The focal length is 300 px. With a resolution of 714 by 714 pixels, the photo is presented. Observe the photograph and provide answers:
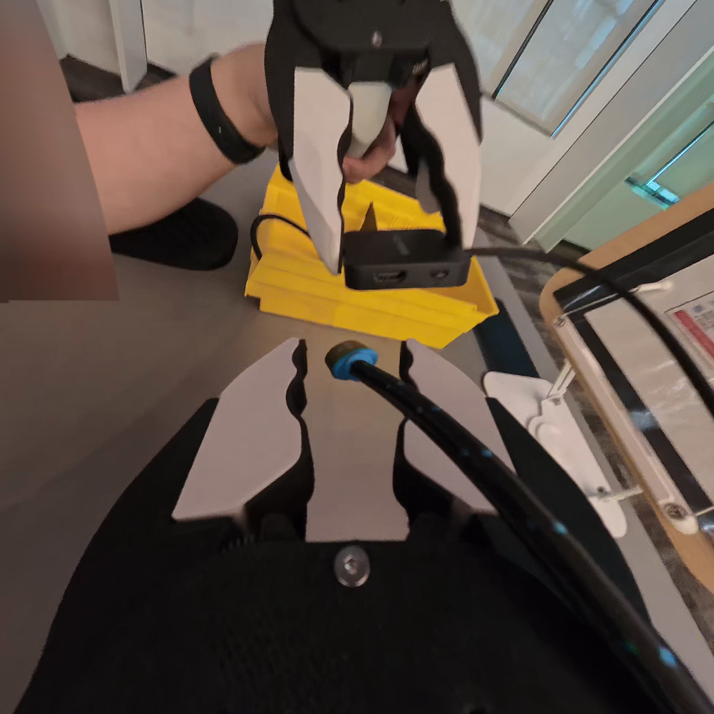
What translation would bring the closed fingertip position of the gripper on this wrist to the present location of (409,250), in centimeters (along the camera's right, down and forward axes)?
(2.7, -4.6, 0.4)

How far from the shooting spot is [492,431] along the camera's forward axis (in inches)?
3.17

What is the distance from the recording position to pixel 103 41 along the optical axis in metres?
1.764

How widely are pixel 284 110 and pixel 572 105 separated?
3636 mm

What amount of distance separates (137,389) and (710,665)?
0.665 meters

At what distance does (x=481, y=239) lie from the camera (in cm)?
75.5

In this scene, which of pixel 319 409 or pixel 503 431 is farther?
pixel 319 409

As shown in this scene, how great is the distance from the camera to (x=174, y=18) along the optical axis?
186.3 cm

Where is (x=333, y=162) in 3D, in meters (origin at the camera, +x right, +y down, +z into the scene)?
(-0.011, -0.092, 0.142)

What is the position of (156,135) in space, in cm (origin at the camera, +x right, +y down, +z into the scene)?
(-15.6, -17.2, 23.3)

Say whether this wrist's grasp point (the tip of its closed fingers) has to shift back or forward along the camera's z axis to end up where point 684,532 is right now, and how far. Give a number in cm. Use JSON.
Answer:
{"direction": "forward", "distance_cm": 8.5}

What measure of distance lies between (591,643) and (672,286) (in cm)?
38.0

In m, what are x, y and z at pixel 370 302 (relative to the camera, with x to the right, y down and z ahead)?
(0.015, -0.064, 0.349)

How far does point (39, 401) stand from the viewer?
0.231m

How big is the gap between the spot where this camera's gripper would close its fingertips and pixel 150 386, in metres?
0.223

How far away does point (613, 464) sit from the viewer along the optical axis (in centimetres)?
161.6

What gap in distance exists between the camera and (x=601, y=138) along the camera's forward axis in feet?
8.208

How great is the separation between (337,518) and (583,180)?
3482 millimetres

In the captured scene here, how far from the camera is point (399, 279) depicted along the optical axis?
14.0 cm

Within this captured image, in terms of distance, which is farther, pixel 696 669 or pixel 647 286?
pixel 696 669

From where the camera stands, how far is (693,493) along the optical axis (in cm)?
23.5

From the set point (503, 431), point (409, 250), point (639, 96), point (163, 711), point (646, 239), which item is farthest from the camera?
point (639, 96)

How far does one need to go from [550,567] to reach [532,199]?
12.570ft

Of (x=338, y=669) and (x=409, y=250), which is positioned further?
(x=409, y=250)

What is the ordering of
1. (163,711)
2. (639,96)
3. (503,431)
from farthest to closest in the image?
(639,96)
(503,431)
(163,711)

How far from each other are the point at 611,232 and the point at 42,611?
498.6cm

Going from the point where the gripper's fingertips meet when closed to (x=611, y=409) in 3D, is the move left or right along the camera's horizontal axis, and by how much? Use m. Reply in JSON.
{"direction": "right", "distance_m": 0.237}
